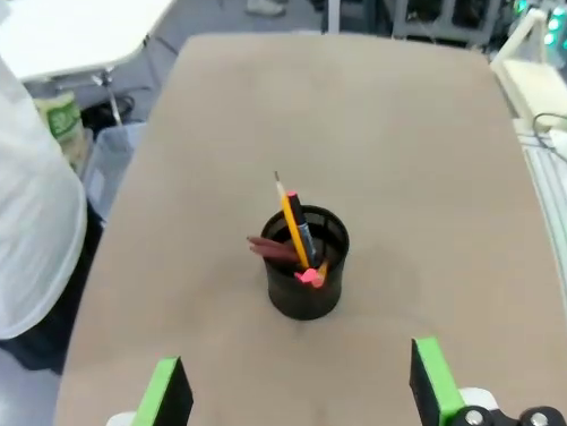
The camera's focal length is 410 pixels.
> what's the gap in depth from the point at [185, 269] to the point at [161, 51]
In metres, please.
1.795 meters
> Does the point at [15, 289] or the point at [108, 137] sit farther from the camera?
the point at [108, 137]
> In this picture, how far from the camera is the point at [161, 238]? In metres, please.
0.500 meters
> For this photo, is the point at [136, 203] or the point at [480, 105] closer to the camera?
the point at [136, 203]
> Distance from the point at [161, 238] to the point at [161, 51]? In metres, please.
2.115 meters
